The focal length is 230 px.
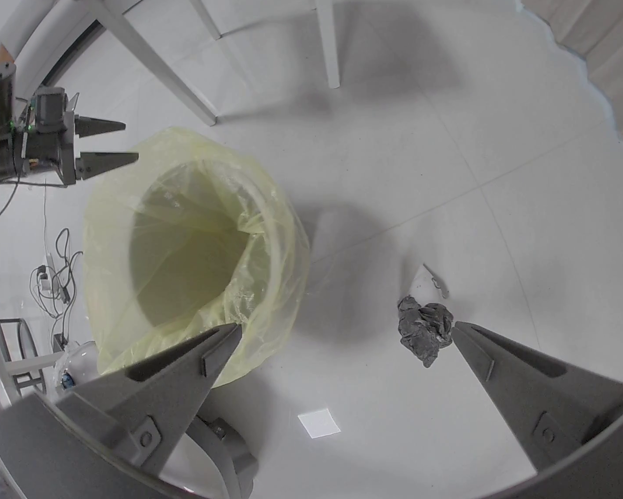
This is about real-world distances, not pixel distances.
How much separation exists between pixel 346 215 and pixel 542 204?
47.8 centimetres

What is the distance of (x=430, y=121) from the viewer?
416 millimetres

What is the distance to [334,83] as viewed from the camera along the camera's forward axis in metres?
0.45

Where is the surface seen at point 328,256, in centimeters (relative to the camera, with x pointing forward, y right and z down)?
(45.7, 3.4, 1.4)

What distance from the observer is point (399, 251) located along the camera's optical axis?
429 mm

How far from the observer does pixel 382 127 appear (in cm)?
43.8

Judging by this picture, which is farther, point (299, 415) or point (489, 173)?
point (299, 415)

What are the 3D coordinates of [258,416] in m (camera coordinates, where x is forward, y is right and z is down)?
(0.485, -0.135, 0.399)

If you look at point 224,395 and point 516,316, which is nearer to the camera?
point 516,316

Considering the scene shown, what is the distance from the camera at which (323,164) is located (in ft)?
1.52

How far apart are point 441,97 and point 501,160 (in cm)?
21.1

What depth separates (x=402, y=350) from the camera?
426 millimetres

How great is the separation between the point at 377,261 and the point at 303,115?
37.1 cm

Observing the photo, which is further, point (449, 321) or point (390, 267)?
point (390, 267)

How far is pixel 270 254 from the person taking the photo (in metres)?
0.21

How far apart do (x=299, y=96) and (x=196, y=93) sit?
335mm

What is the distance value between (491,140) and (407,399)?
615mm

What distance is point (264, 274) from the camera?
0.22 m

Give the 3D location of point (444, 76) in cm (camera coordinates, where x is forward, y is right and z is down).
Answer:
(40.6, 32.9, -43.0)

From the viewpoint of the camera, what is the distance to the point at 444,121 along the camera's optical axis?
0.41 m

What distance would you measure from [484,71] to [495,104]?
0.388ft
